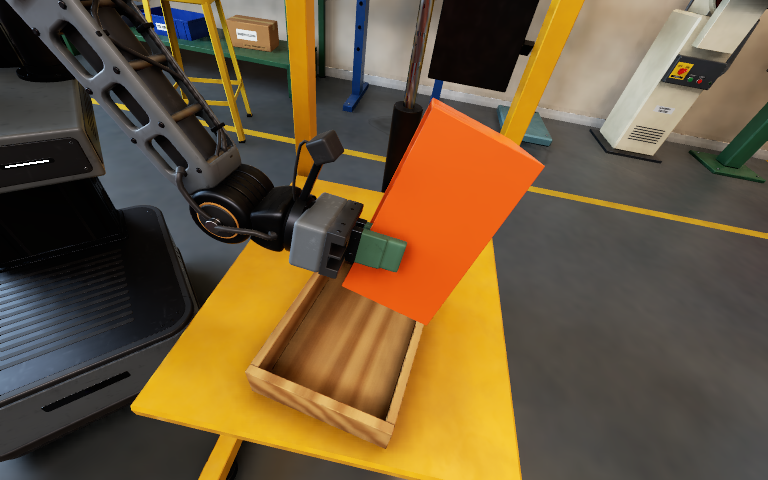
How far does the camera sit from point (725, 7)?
5.614ft

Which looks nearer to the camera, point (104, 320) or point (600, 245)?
point (104, 320)

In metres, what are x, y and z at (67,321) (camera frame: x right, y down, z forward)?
(-0.675, 0.174, 0.681)

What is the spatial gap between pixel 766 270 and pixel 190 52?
4.165 metres

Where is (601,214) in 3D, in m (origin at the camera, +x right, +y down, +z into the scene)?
(1.174, -0.138, 1.724)

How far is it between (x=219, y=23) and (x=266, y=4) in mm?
474

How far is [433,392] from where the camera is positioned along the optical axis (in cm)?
47.7

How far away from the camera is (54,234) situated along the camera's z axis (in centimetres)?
76.8

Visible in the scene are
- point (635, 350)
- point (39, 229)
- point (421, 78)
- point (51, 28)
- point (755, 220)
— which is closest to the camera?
point (51, 28)

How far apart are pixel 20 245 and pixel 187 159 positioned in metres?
0.796

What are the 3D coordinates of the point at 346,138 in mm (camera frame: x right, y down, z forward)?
(-234, -633, 1992)

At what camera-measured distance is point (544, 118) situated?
106.64 inches

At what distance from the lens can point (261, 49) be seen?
231.3 centimetres

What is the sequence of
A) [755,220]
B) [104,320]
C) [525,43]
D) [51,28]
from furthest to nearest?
1. [755,220]
2. [104,320]
3. [525,43]
4. [51,28]

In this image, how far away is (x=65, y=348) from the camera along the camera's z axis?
64.1 cm

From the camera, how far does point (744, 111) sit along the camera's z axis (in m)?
2.461

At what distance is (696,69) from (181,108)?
9.132 feet

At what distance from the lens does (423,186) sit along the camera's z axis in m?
0.325

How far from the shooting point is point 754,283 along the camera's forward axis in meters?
1.461

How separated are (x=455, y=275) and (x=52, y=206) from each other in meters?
0.924

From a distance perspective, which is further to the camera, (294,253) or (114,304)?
(114,304)

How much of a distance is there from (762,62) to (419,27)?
317.4 centimetres

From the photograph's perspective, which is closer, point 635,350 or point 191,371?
point 191,371
